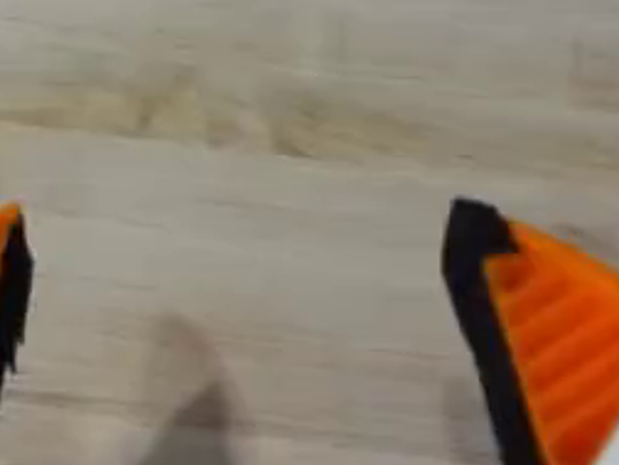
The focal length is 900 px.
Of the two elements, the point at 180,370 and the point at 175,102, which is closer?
the point at 180,370

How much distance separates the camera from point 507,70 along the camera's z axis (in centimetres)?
47.4

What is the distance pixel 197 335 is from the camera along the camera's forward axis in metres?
0.41

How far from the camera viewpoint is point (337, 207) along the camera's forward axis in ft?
1.44

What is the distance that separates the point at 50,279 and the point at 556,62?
0.918 ft

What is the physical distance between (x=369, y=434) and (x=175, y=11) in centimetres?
23.9

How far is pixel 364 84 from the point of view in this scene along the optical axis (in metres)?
0.47

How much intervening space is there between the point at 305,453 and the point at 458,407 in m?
0.07

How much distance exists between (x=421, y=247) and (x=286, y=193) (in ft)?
0.23

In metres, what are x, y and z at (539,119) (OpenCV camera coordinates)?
(0.115, -0.058, 0.465)

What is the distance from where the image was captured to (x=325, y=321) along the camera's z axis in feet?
1.37

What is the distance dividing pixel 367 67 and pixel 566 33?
10.8 cm

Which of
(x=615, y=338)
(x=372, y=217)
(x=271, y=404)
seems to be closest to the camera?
(x=615, y=338)

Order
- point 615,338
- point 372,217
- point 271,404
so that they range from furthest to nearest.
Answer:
point 372,217 > point 271,404 > point 615,338

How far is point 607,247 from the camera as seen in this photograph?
443 mm

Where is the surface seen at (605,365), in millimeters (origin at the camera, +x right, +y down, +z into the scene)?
(54, 24, 172)

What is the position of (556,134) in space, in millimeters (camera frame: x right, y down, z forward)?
(123, -50, 462)

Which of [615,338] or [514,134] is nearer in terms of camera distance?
[615,338]

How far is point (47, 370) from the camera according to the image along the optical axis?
400 mm

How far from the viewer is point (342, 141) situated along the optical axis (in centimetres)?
45.3

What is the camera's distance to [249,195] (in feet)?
1.44

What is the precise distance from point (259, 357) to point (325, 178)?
0.10m

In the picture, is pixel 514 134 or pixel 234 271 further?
pixel 514 134
